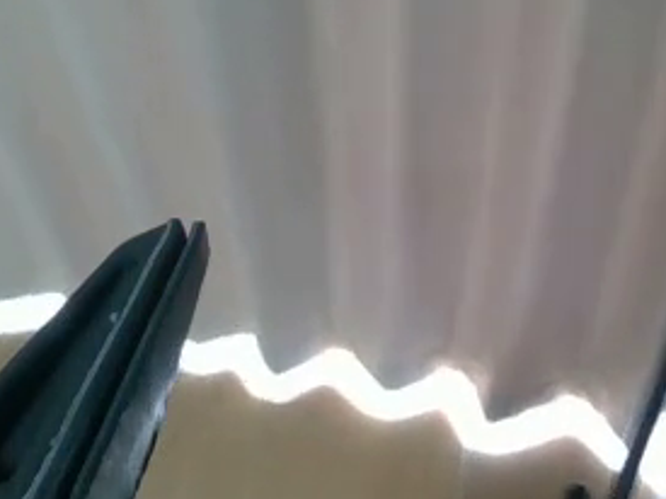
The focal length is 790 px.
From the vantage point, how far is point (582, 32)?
70.2 cm

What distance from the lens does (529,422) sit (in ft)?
3.606

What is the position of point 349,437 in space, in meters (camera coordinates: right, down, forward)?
(0.029, 0.272, 1.139)

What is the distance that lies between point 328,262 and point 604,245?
349mm

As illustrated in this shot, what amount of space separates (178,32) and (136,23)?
0.045 m

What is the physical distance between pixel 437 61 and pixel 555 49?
11.9 centimetres

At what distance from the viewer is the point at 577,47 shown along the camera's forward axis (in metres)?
0.712

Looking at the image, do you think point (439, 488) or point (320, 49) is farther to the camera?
point (439, 488)

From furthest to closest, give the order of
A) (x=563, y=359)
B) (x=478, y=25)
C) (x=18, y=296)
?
(x=18, y=296), (x=563, y=359), (x=478, y=25)

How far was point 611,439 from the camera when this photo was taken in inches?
41.49

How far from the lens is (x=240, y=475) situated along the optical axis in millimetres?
1118

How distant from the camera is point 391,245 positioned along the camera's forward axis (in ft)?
3.161

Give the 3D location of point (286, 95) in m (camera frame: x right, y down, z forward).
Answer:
(-0.045, -0.164, 0.862)

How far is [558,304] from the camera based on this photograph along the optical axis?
93.4 cm

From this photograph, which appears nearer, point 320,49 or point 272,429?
point 320,49

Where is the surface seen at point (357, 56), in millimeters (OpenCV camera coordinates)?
(28, -193, 799)

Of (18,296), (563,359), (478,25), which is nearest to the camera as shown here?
(478,25)

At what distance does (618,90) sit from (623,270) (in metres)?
0.229

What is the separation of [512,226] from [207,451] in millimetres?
565

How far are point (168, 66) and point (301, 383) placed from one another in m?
0.524

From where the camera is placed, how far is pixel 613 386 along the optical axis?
3.267 feet

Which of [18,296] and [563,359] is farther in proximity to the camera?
[18,296]

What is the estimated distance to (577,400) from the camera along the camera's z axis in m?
1.042
